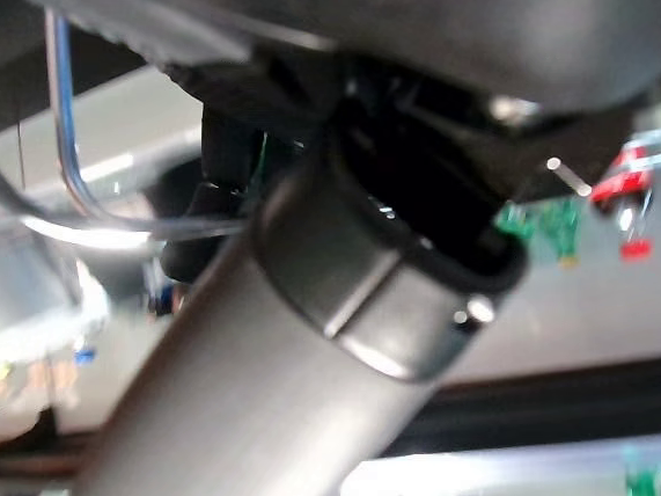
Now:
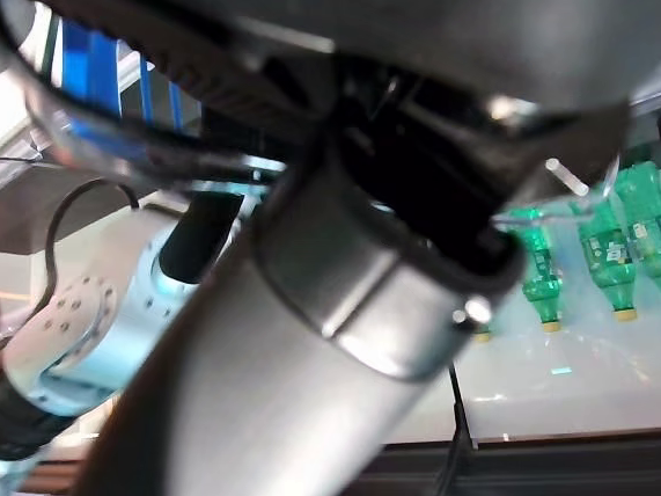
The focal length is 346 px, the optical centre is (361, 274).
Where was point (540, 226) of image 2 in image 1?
hidden
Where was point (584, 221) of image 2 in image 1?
hidden
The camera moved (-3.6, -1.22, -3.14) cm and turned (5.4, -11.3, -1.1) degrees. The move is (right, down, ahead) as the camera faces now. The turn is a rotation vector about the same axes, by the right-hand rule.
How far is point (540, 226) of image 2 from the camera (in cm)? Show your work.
In image 1: hidden, so can't triangulate
Estimated depth: about 59.8 cm
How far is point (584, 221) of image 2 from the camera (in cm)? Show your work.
In image 1: hidden, so can't triangulate
Estimated depth: about 54.5 cm
